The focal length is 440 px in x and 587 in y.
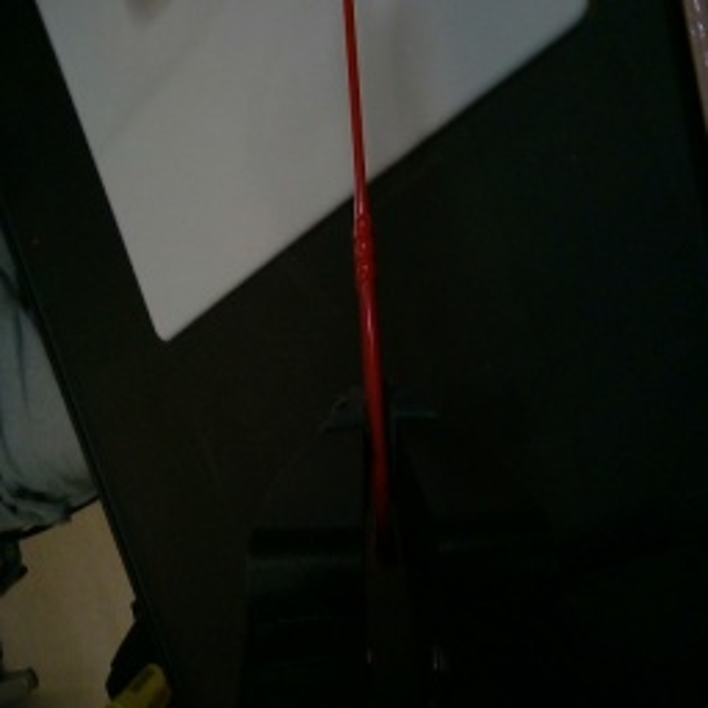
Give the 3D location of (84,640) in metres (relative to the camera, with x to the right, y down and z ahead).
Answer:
(-0.825, 0.657, 1.323)

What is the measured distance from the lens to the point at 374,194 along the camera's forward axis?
0.218m

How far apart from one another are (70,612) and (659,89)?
1667 mm

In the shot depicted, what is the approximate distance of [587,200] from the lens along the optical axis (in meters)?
0.185

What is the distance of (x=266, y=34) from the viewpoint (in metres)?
0.224

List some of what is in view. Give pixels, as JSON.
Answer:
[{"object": "knife", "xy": [360, 277]}]

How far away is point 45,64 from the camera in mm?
284

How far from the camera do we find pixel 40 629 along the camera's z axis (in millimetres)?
1395

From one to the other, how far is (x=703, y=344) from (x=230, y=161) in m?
0.236

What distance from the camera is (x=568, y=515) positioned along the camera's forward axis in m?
0.204

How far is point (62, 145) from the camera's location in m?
0.290

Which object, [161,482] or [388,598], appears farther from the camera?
[161,482]

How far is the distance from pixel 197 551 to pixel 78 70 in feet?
0.810

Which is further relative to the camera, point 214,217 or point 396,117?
point 214,217

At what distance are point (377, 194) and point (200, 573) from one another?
0.225 meters

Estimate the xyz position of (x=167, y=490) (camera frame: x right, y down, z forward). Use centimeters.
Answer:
(-12.8, 7.0, 30.0)

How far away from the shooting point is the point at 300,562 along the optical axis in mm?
71

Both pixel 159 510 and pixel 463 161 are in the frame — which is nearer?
pixel 463 161
